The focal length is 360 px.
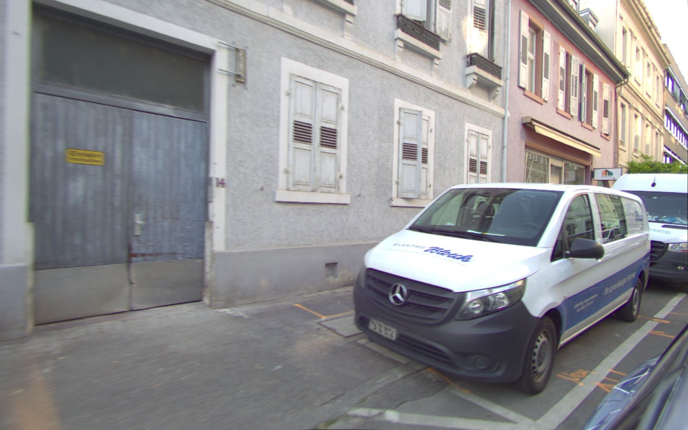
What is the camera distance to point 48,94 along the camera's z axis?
3862mm

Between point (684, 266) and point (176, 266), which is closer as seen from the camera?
point (176, 266)

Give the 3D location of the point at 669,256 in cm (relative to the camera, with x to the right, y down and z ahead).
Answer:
(655, 87, 705)

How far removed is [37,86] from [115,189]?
125cm

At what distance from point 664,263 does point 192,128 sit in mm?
8996

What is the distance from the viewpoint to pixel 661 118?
963 inches

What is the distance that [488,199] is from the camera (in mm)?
4255

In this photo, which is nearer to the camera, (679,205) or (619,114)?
(679,205)

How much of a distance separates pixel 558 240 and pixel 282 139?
3.89 m

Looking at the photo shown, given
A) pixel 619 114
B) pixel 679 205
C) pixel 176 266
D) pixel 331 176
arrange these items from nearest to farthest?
pixel 176 266 → pixel 331 176 → pixel 679 205 → pixel 619 114

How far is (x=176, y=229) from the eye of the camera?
4.71 metres

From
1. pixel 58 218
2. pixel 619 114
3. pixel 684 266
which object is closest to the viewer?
pixel 58 218

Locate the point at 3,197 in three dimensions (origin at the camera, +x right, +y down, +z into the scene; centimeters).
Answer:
(-327, -12, 347)

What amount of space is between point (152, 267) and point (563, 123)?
1387 cm

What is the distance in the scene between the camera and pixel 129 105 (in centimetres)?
432

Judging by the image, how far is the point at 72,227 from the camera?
4013 mm

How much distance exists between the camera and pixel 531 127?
11082mm

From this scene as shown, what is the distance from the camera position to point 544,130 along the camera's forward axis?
11.0 m

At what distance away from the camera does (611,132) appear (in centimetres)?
1674

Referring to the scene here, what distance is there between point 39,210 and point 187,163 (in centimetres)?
163

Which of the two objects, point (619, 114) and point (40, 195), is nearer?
point (40, 195)

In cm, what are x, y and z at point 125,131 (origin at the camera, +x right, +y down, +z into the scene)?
(-259, -93, 432)

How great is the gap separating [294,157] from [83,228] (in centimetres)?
289
